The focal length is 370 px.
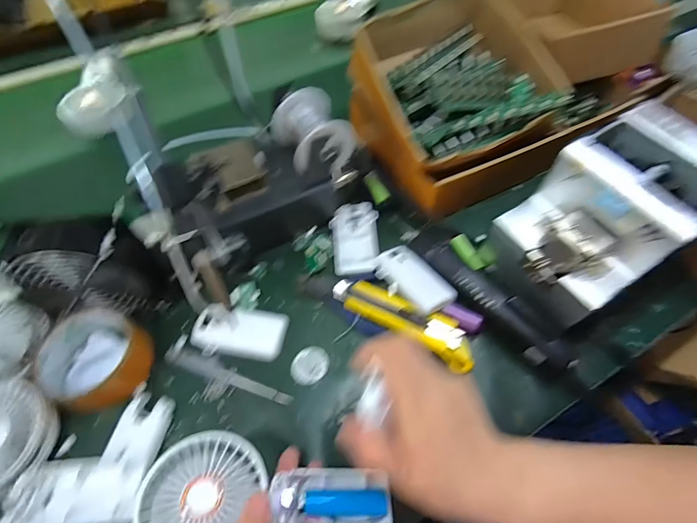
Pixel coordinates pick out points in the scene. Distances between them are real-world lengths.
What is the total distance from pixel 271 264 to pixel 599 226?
335 mm

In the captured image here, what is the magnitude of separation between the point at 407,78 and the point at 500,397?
36.5 cm

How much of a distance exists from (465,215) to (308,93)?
27.2 centimetres

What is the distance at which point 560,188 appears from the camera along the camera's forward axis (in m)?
0.365

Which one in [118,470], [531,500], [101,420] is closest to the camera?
[531,500]

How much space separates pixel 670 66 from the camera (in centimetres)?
54.7

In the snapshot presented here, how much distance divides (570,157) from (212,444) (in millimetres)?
392

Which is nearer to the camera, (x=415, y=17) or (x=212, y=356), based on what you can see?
(x=212, y=356)

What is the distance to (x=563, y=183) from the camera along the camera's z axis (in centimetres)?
36.0

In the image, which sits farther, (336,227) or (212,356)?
(336,227)

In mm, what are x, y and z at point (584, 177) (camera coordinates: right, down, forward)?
(215, -77, 341)

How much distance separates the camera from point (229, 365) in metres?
0.377

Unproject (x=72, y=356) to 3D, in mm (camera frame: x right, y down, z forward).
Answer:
(-277, 95, 374)

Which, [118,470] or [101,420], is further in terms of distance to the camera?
[101,420]

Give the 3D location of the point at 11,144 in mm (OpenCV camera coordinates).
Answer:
(-717, -249, 796)

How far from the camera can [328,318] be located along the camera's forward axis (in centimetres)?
40.2

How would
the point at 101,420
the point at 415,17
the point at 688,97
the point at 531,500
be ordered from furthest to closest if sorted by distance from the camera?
the point at 688,97 > the point at 415,17 > the point at 101,420 > the point at 531,500

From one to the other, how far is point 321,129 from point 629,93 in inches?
19.01

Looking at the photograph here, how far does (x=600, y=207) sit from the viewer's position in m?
0.335

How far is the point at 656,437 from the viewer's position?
0.608 m

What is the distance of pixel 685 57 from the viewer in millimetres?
531

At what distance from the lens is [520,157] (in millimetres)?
460

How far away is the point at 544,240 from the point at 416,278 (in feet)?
0.428
